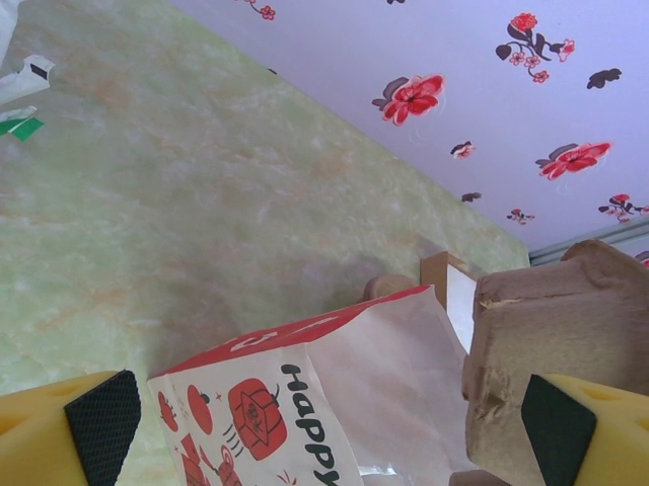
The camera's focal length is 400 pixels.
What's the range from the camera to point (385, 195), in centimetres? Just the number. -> 70.5
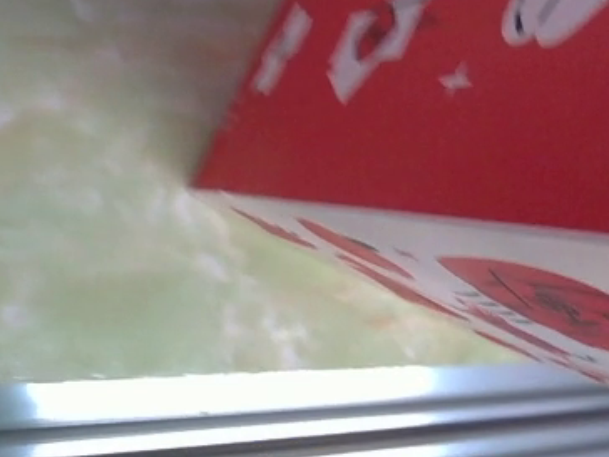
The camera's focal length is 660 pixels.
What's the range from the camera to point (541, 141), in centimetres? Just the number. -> 10.0
